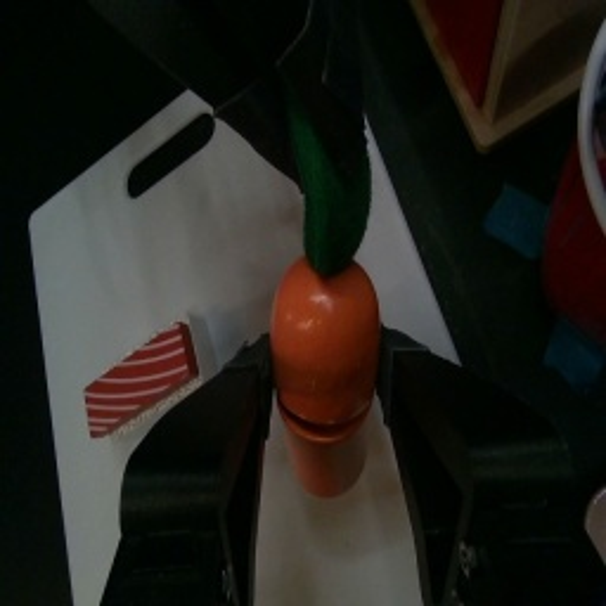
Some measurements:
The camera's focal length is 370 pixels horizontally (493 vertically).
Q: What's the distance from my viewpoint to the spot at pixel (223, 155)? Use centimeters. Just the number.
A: 26.4
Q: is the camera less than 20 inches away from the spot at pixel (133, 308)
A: Yes
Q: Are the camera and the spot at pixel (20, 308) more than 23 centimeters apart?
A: Yes
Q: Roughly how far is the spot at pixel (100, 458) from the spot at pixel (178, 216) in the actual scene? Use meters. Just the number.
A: 0.135
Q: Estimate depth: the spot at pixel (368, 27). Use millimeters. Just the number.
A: 250
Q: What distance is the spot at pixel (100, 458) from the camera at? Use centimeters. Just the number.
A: 24.9
